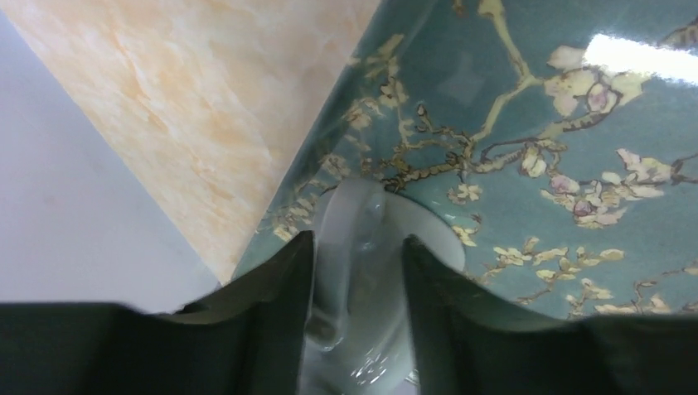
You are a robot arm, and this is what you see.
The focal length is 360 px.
**Question:** Depth reading at point (55, 216)? (Unit: centimetres)
**Answer:** Approximately 25.9 cm.

**Question:** How far does the camera sit from point (556, 44)? (Unit: centimetres)
**Answer:** Approximately 8.9 cm.

**Question:** Which is the more faraway one, point (361, 239) or point (564, 68)?
**Answer:** That's point (361, 239).

**Question:** Is point (380, 201) farther from the camera than point (579, 136), or is it the other way around?
**Answer:** Point (380, 201).

**Question:** Tell me how far it is between point (579, 136) and point (556, 44). (Unit: centimetres)
**Answer:** It comes to 3.1 cm.

